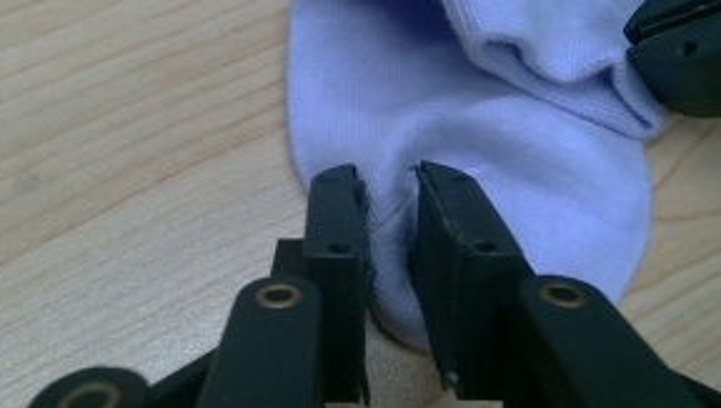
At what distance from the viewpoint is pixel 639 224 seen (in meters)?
0.107

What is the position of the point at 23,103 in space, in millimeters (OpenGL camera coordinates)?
(-79, 23, -122)

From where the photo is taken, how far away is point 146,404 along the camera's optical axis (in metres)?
0.057

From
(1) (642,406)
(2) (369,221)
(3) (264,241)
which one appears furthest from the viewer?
(3) (264,241)

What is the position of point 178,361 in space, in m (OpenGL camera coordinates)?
(-0.035, -0.030, -0.104)

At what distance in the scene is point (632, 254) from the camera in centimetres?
10.5

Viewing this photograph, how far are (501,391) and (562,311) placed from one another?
17mm

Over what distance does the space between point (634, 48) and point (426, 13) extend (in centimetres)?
4.2

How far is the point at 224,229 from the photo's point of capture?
0.114 m

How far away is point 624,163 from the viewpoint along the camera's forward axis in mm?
108

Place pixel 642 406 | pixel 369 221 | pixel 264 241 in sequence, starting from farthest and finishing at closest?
pixel 264 241, pixel 369 221, pixel 642 406

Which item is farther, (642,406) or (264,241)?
(264,241)

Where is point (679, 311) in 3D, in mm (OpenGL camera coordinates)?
(64, -22, -114)

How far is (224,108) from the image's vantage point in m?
0.125

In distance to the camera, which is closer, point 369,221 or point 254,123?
point 369,221

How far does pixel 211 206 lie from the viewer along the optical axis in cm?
11.6

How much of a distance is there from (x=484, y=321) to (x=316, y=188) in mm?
33

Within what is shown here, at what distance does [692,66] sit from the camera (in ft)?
0.359

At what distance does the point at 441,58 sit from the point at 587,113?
3.0cm

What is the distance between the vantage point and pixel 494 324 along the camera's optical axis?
7.4cm

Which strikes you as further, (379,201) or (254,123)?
(254,123)

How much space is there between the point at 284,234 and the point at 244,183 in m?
0.015
